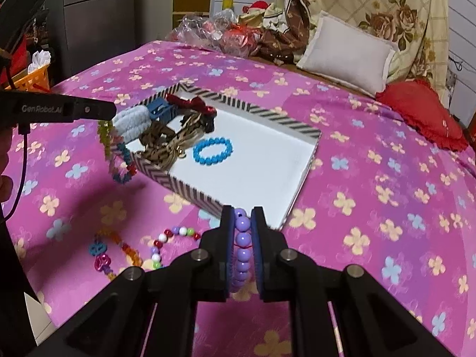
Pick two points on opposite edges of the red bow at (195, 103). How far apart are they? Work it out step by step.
Physical span ≈ 10.1 cm
Opposite edges: (165, 97), (215, 108)
Apparent span = √((215 - 165)² + (108 - 97)²) = 51 px
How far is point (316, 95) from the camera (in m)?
0.57
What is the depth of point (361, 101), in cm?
52.4
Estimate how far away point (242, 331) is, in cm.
15.6
